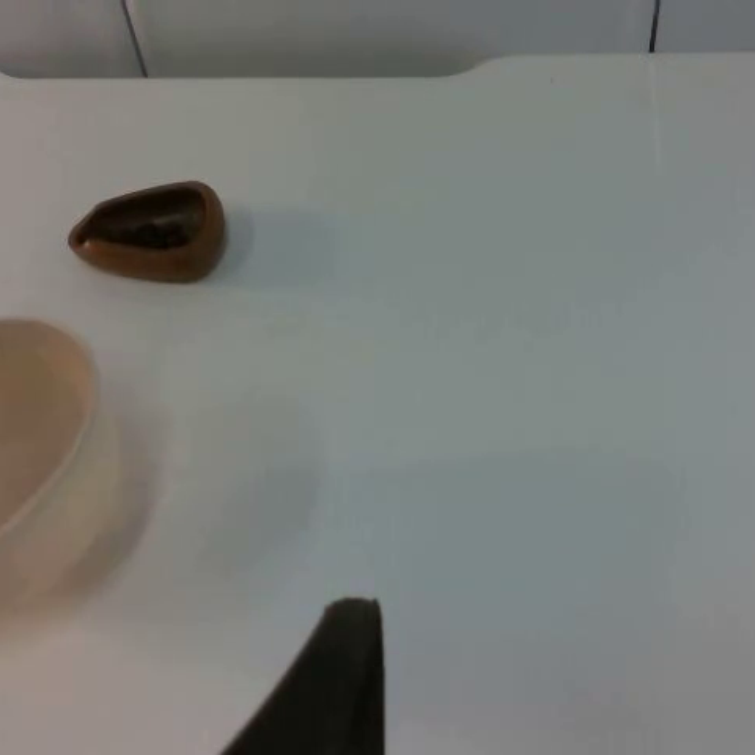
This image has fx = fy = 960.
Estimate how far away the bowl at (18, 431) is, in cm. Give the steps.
True size ≈ 13.1 cm
Edge pixels: (19, 320), (19, 598)
Size in the image = 598 - 320 = 278 px
Depth = focal length · true size / size in the image = 960 · 13.1 / 278 = 45.2 cm
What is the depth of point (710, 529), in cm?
45.0
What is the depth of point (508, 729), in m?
0.39
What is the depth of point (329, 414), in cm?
51.1
